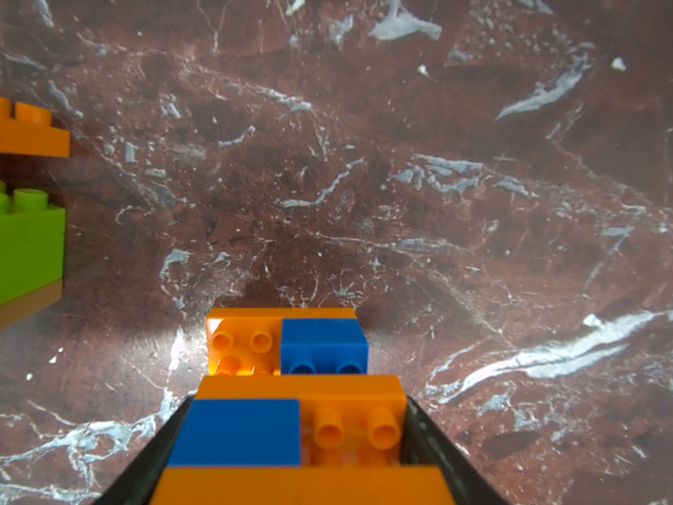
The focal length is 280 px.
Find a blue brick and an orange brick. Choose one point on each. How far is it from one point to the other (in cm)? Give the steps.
Blue brick: at (232, 432), depth ≈ 7.4 cm
Orange brick: at (243, 332), depth ≈ 11.8 cm
Gap across the image ≈ 1.3 cm
Depth gap = 11.8 - 7.4 = 4.4 cm
Straight-line distance = sqrt(gap across the image^2 + depth gap^2) = sqrt(1.3^2 + 4.4^2) = 4.6 cm
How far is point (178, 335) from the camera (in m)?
0.131
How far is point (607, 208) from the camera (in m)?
0.120
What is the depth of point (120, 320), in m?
0.129
